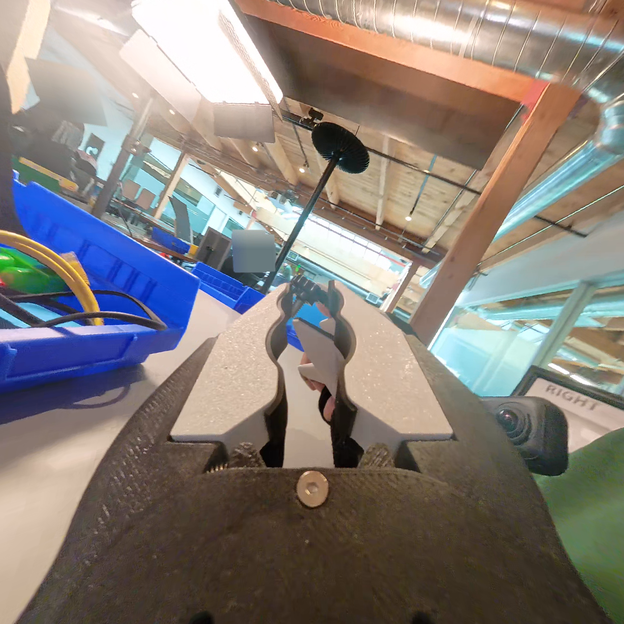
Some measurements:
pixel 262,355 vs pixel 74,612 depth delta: 4.9 centimeters
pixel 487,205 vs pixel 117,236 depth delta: 135.6 centimeters
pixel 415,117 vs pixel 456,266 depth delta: 34.4 centimeters
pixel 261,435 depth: 7.0 centimeters
